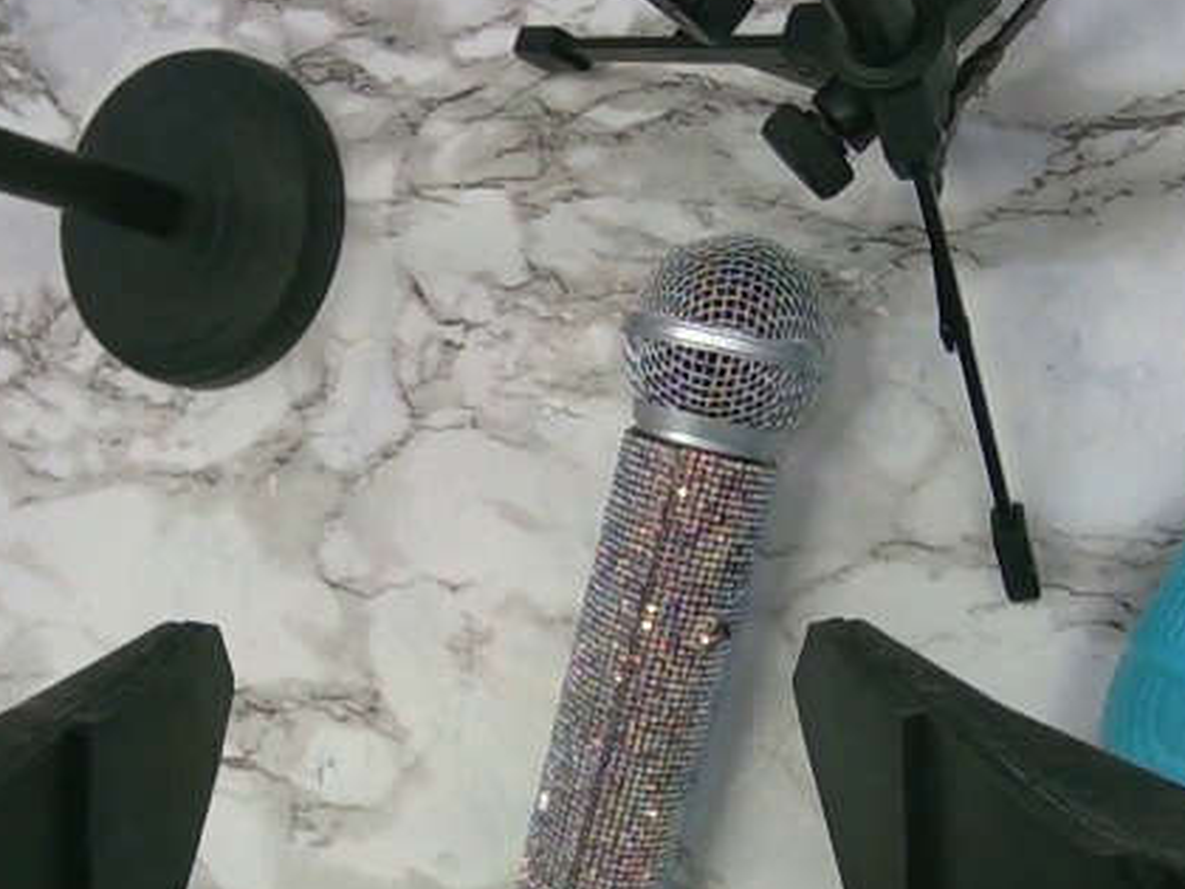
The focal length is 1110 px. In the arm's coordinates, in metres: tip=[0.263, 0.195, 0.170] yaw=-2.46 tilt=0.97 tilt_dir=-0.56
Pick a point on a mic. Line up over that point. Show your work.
Mic: at (729, 328)
Spot straight below the gripper: (792, 591)
Error right in the picture ≈ 0.000 m
Error up in the picture ≈ 0.060 m
Picture right, in the arm's axes = (cos(yaw), sin(yaw)) = (cos(-2.46), sin(-2.46)) = (-0.777, -0.630)
Picture up, in the arm's axes = (-sin(yaw), cos(yaw)) = (0.630, -0.777)
Move = error right × picture right + error up × picture up = 0.000 × (-0.777, -0.630) + 0.060 × (0.630, -0.777) = (0.038, -0.047) m
Goal = tip + move = (0.263, 0.195) + (0.038, -0.047) = (0.301, 0.148) m
Distance to move = √(0.038² + (-0.047)²) = 0.060 m
Already lined up (within 0.02 m)? 0.060 ≥ 0.02, so no
